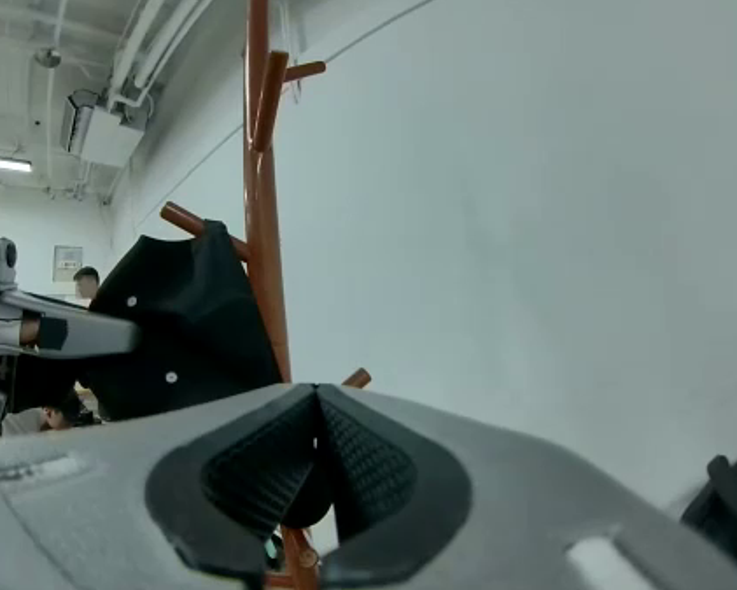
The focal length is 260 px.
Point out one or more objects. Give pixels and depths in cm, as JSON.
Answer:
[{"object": "cap", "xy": [182, 319], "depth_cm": 13.7}, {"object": "pole", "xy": [259, 186], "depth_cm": 22.0}]

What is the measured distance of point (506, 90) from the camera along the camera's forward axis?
52.4cm

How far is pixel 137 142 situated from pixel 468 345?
2.943 meters

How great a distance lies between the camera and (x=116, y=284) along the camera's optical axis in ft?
0.406

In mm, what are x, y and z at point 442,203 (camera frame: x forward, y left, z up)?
(647, -192, 224)

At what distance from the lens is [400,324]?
72.5cm

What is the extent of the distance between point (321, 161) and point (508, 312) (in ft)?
2.374

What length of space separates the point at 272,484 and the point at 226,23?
7.674 ft

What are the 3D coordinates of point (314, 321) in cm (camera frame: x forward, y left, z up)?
(86.7, 17.6, -9.0)

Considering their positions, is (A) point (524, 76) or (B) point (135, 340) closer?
(B) point (135, 340)

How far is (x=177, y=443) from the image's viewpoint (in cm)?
5.4

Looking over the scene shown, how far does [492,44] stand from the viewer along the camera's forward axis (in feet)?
1.677

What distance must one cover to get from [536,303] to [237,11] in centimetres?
229.5

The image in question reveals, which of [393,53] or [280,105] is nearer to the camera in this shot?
[393,53]

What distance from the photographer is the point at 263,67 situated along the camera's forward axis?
0.219m

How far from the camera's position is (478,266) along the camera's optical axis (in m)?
0.622

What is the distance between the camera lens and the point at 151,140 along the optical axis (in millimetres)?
1719

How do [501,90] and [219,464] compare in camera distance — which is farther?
[501,90]
